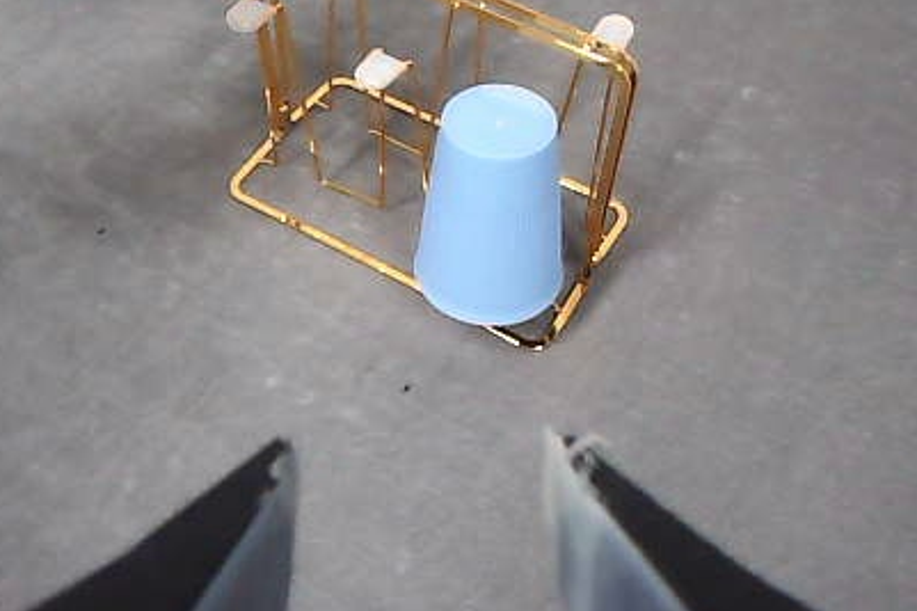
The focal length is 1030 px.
the cup rack @ (380, 85) lateral side ... left
the cup rack @ (380, 85) z distance from camera ... 52 cm
